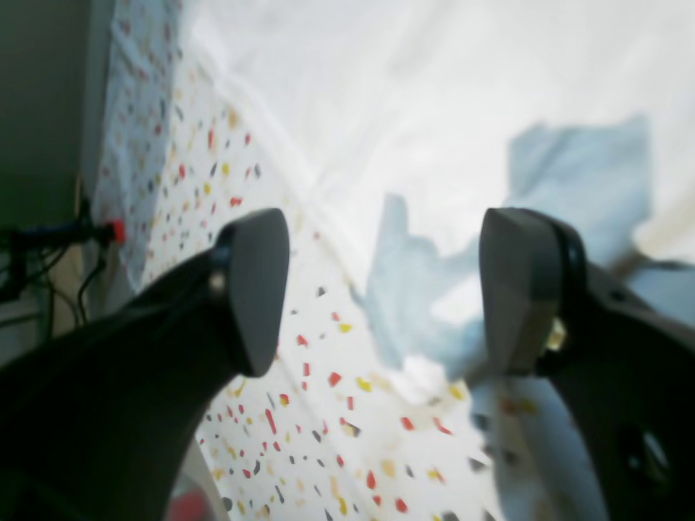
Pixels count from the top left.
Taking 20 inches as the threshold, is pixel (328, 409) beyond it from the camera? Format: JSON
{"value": false}
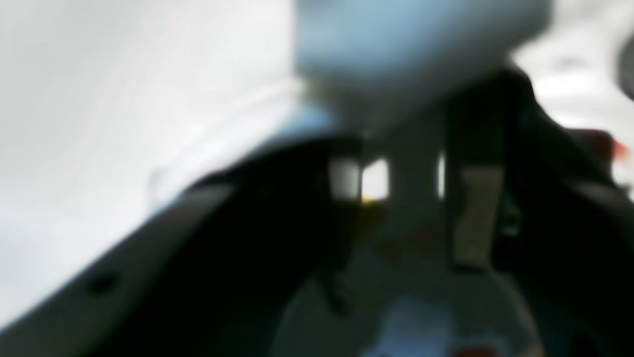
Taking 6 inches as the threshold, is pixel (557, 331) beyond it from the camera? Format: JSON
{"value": false}
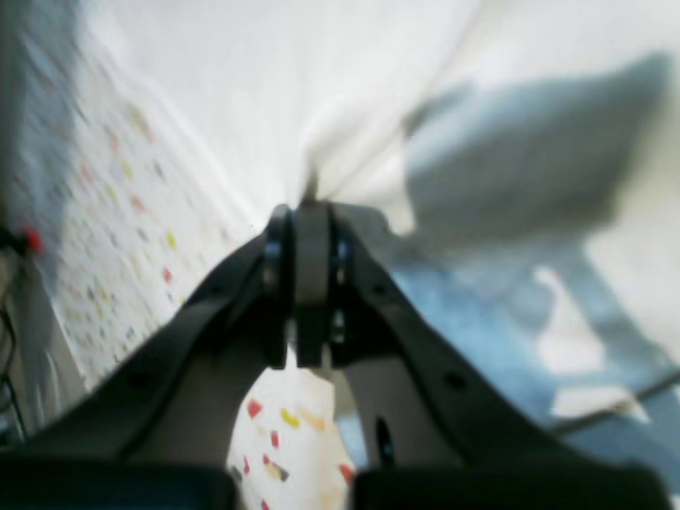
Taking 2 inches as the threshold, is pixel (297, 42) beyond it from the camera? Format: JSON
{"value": true}
